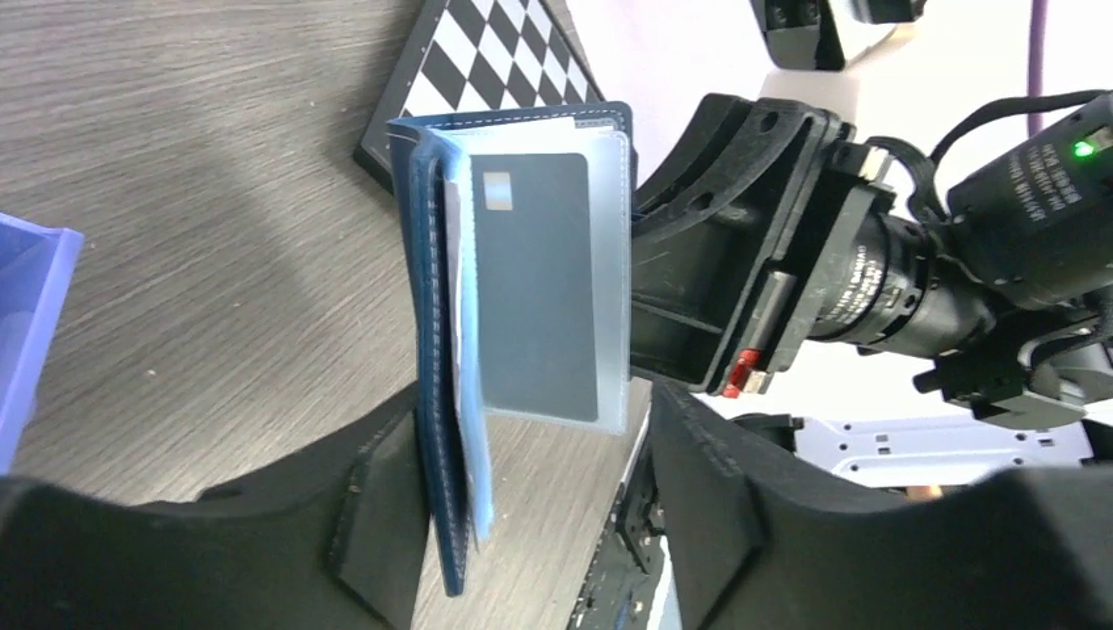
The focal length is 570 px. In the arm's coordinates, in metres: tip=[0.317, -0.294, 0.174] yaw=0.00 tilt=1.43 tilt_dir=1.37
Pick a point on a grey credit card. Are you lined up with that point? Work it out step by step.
Grey credit card: at (532, 289)
Spot straight below the gripper: (223, 455)
Offset right in the picture ~ -0.020 m, after correcting for the viewing angle (in raw pixels, the point is right of the landing spot)
Offset up in the picture ~ 0.017 m
Picture right, in the arm's axes = (cos(yaw), sin(yaw)) = (cos(0.00), sin(0.00)) = (1.000, 0.000)
Picture up, in the arm's axes = (-sin(yaw), cos(yaw)) = (0.000, 1.000)
Move = offset right * picture right + offset up * picture up = -0.020 * (1.000, 0.000) + 0.017 * (0.000, 1.000) = (-0.020, 0.017) m
Goal = tip + move = (0.317, -0.294) + (-0.020, 0.017) = (0.297, -0.277) m
Length of the move = sqrt((-0.020)**2 + 0.017**2) = 0.026 m
Lined up (within 0.02 m)? 0.026 >= 0.02, so no
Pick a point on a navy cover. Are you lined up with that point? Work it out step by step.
Navy cover: at (427, 394)
Spot straight below the gripper: (223, 455)
Offset right in the picture ~ -0.045 m, after correcting for the viewing angle (in raw pixels, the point is right of the landing spot)
Offset up in the picture ~ -0.015 m, after correcting for the viewing angle (in raw pixels, the point is above the landing spot)
Picture right, in the arm's axes = (cos(yaw), sin(yaw)) = (cos(0.00), sin(0.00)) = (1.000, 0.000)
Picture up, in the arm's axes = (-sin(yaw), cos(yaw)) = (0.000, 1.000)
Move = offset right * picture right + offset up * picture up = -0.045 * (1.000, 0.000) + (-0.015) * (0.000, 1.000) = (-0.045, -0.015) m
Goal = tip + move = (0.317, -0.294) + (-0.045, -0.015) = (0.272, -0.309) m
Length of the move = sqrt((-0.045)**2 + (-0.015)**2) = 0.047 m
Lined up (within 0.02 m)? 0.047 >= 0.02, so no
